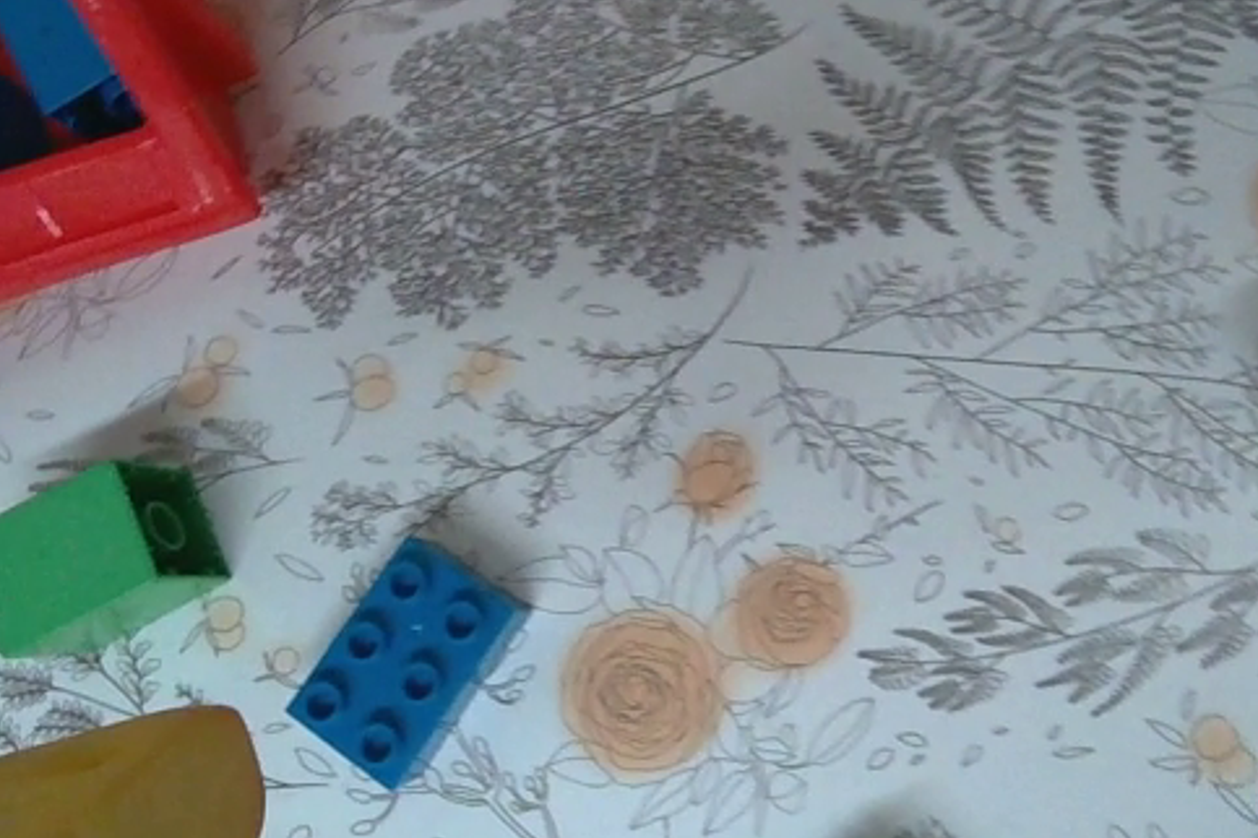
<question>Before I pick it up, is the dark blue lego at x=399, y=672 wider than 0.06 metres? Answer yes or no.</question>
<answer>No</answer>
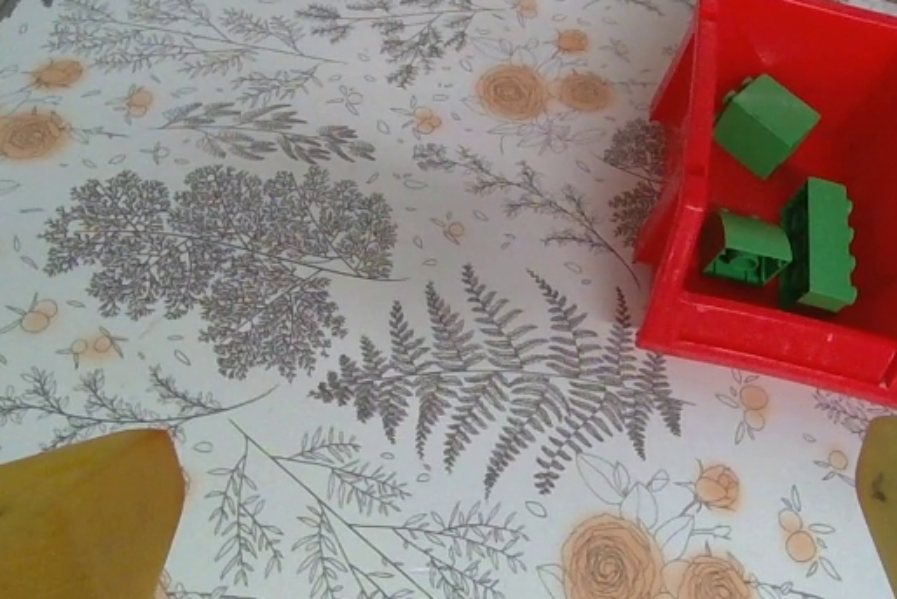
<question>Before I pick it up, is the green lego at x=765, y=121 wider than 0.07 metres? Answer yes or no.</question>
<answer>No</answer>
